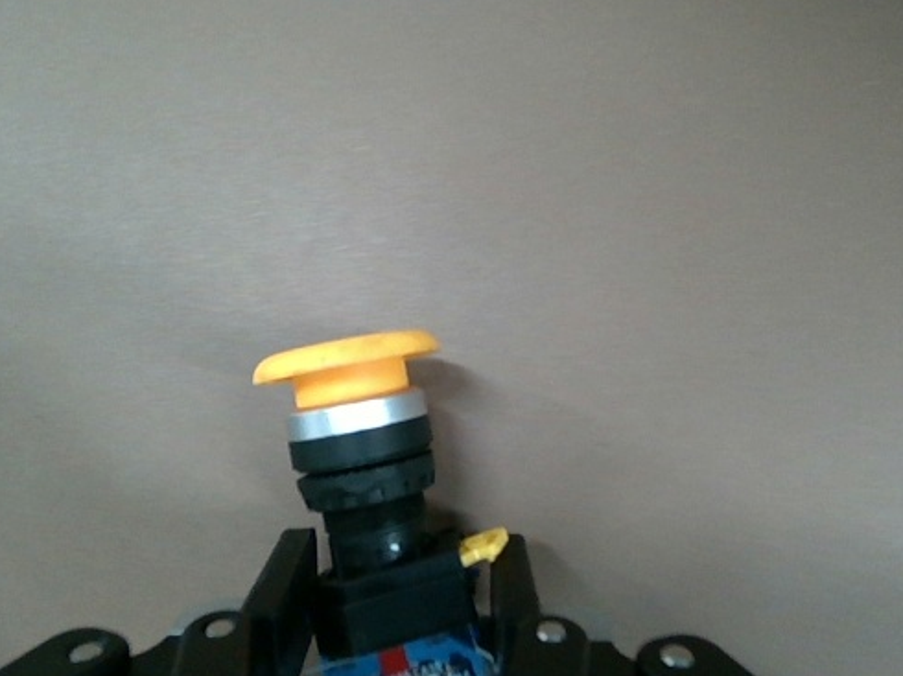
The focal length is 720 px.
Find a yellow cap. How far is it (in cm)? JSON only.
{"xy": [362, 367], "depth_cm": 14.0}
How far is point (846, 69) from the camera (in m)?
0.179
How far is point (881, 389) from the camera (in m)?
0.168
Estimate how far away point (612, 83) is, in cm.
18.1
